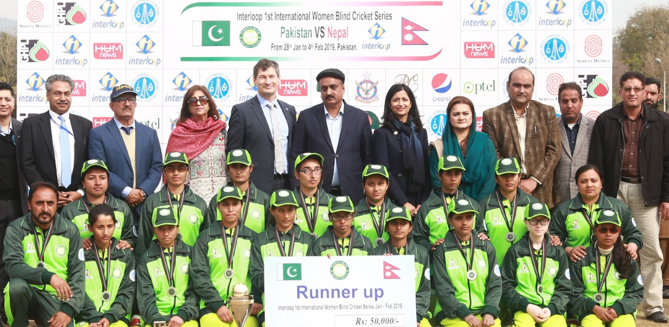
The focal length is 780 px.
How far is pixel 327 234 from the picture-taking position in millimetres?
5894

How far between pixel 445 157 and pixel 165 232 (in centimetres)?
231

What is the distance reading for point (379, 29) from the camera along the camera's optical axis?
8168mm

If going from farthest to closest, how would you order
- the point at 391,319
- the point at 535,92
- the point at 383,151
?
the point at 535,92 → the point at 383,151 → the point at 391,319

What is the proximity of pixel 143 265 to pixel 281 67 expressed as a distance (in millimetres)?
3124

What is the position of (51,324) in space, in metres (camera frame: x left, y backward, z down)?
(2.00, -5.48, 1.14)

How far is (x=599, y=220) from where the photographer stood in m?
6.01

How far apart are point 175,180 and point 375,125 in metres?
2.54

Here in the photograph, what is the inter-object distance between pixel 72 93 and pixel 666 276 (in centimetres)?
632

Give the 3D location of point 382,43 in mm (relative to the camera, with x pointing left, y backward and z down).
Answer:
(-508, -8167, -1257)

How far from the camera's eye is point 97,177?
19.9ft

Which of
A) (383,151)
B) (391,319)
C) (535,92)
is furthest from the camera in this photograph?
(535,92)

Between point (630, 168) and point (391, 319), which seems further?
point (630, 168)

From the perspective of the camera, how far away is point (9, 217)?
6.71 m

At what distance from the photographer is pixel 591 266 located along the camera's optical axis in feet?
19.8

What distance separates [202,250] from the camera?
585 cm

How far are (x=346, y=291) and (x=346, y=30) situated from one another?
352 cm

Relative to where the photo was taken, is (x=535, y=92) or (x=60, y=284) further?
(x=535, y=92)

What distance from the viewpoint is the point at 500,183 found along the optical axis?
634 cm

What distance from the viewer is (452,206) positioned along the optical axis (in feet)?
19.9

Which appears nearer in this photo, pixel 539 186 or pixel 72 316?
pixel 72 316

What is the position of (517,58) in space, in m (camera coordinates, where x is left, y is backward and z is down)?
(-1.90, -8.10, -1.10)

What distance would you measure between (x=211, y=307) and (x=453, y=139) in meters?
2.46
